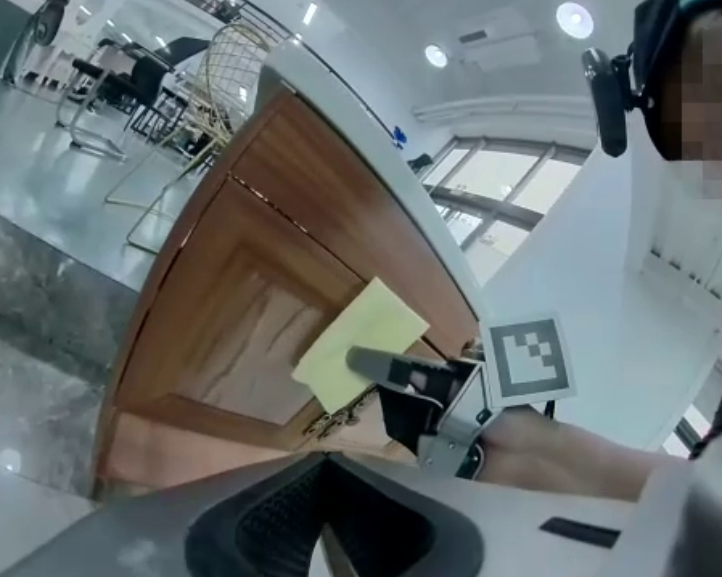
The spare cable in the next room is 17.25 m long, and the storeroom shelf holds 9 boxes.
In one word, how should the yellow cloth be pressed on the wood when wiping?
Gently
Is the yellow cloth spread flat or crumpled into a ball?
Spread flat
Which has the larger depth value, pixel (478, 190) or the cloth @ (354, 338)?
The farther one is pixel (478, 190).
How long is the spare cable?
The spare cable is 17.25 m long.
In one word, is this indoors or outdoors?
Indoors
